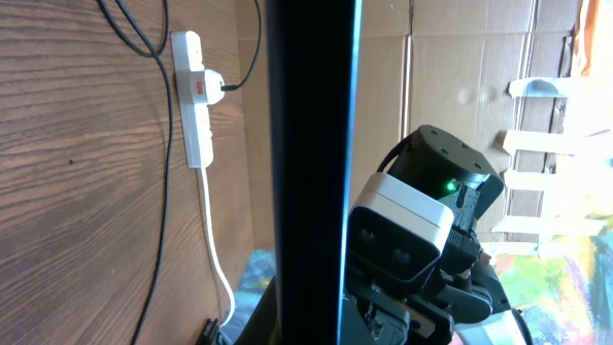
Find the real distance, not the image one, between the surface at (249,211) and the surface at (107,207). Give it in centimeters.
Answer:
64.3
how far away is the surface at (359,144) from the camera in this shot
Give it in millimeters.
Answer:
928
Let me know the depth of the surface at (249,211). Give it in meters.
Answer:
0.976
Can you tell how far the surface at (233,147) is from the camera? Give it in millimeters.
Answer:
812
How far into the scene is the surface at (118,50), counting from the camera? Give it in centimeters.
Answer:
36.5
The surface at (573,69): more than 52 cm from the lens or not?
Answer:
yes
